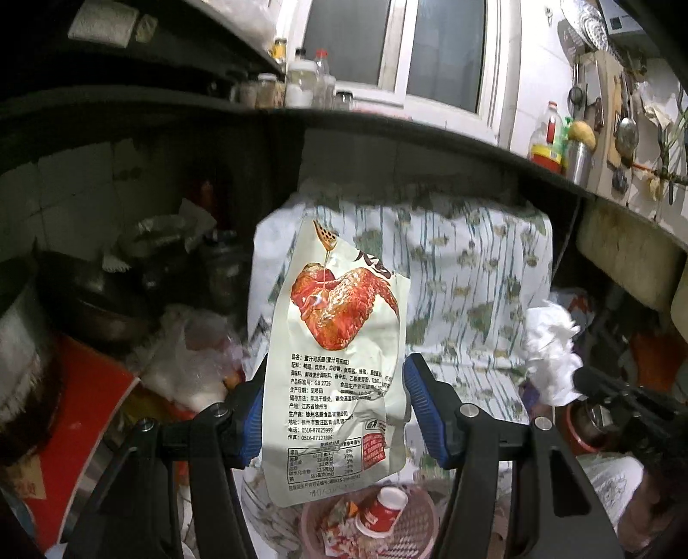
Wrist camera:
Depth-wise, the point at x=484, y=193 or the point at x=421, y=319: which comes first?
The point at x=421, y=319
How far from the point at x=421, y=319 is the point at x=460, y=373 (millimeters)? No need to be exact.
Around 157 mm
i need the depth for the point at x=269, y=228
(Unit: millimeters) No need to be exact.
Around 519 mm
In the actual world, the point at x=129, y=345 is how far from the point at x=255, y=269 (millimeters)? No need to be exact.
Around 326 mm
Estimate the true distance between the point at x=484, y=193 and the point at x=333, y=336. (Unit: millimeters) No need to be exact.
Around 789 mm
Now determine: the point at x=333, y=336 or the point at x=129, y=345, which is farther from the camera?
The point at x=129, y=345
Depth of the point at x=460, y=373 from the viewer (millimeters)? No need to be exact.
Around 530 mm
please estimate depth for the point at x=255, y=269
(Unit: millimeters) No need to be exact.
Around 494 mm
